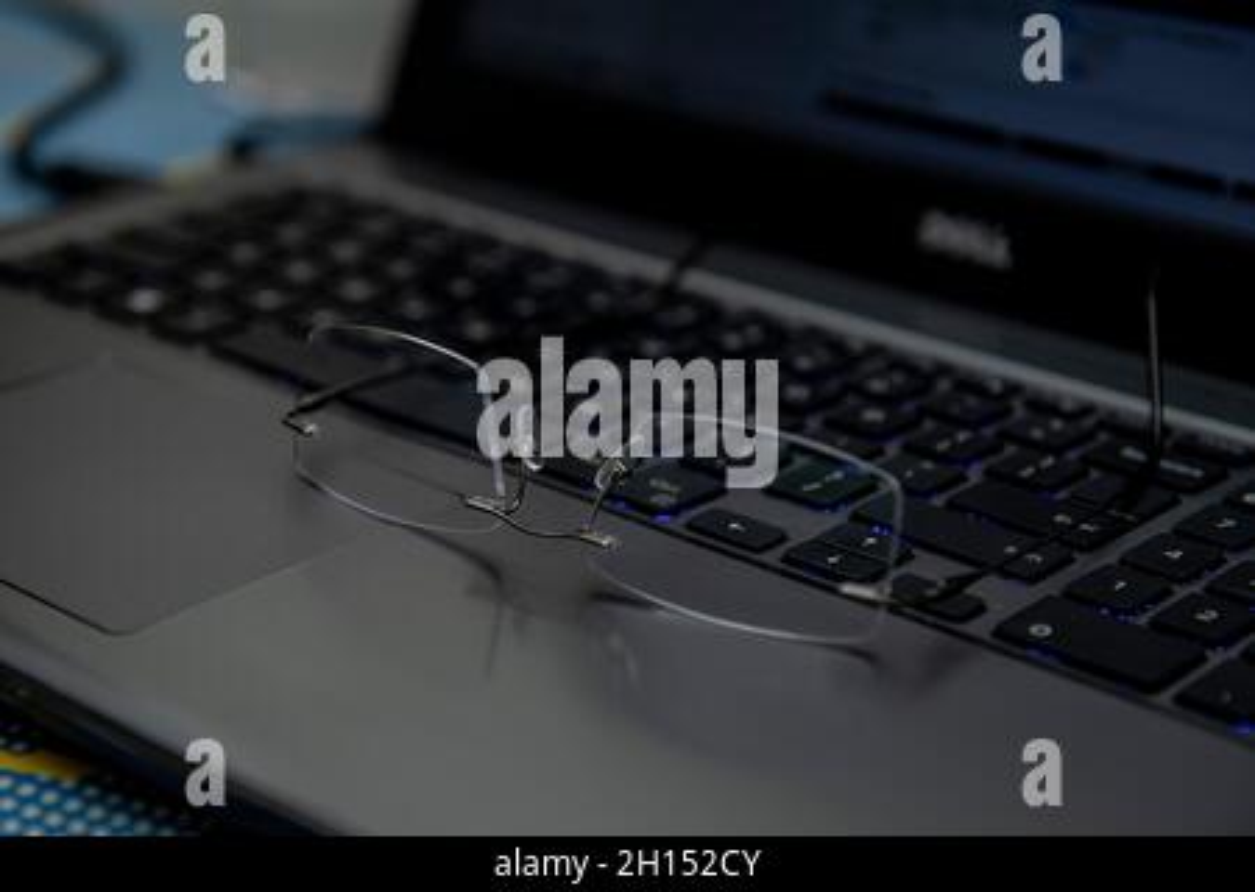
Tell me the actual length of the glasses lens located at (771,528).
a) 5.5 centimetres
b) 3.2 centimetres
a
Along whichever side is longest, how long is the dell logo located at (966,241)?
2.3 centimetres
